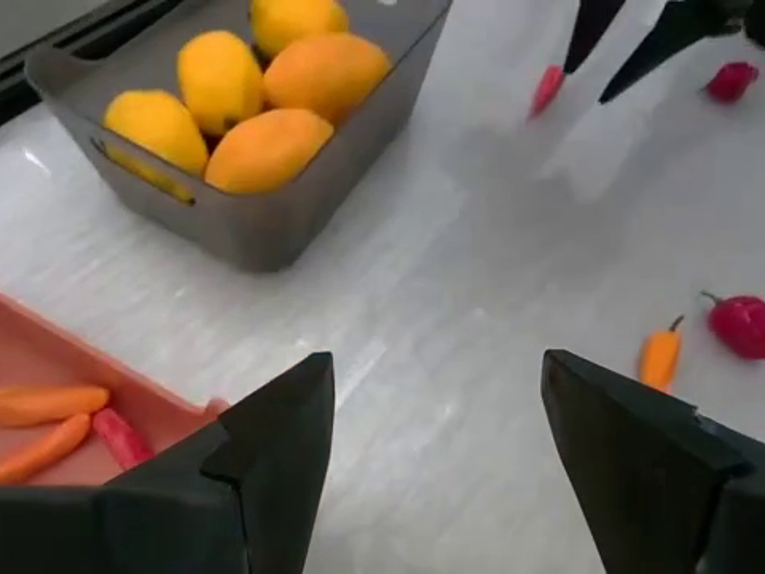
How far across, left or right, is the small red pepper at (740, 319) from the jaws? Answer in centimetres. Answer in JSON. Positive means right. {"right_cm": 18}
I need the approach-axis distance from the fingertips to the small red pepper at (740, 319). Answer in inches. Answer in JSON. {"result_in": 6}
